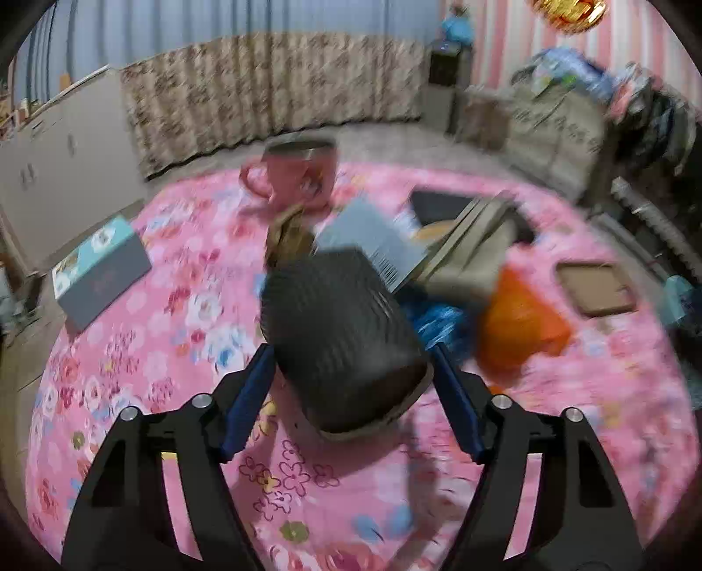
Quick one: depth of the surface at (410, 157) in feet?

5.7 feet

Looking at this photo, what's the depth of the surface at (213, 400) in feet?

0.2 feet

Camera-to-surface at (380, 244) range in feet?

0.6 feet

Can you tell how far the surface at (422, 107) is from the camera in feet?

7.9 feet

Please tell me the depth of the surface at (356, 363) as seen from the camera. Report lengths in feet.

0.3 feet

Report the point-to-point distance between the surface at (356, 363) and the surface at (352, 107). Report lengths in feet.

8.9 feet

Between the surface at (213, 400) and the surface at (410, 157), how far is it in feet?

6.4 feet

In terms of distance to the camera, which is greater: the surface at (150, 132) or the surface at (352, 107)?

The surface at (352, 107)

